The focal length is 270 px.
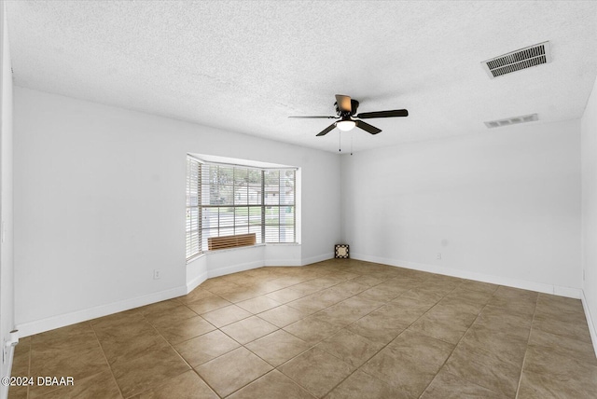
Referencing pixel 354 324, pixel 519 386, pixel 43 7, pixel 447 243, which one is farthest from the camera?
pixel 447 243

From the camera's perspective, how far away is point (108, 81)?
2.85m

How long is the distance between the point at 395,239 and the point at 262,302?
11.5ft

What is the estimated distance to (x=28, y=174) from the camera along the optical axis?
9.73 feet

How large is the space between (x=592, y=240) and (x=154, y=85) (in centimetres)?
502

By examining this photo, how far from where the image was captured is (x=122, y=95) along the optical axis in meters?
3.20

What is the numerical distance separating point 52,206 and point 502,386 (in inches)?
186

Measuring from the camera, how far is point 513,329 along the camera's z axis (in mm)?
3035

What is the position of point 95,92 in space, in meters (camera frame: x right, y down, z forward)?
(-2.35, -1.24, 3.12)

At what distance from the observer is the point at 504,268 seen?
4.62m

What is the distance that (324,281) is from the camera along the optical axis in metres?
4.88

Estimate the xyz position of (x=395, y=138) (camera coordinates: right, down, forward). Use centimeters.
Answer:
(194, -121, 535)

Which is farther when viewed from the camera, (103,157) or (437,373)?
(103,157)

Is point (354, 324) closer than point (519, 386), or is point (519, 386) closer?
point (519, 386)

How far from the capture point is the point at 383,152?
6.18 metres

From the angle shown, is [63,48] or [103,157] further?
[103,157]

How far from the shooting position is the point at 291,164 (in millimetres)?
5883

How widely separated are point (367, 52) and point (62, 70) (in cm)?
290

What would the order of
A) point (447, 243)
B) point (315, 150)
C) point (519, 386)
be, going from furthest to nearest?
point (315, 150) > point (447, 243) > point (519, 386)

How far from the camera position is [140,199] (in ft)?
12.3

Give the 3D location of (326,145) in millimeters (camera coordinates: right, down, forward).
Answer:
(609, -1187, 5961)

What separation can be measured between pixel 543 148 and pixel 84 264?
6774mm

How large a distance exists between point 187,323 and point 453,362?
2.81 metres
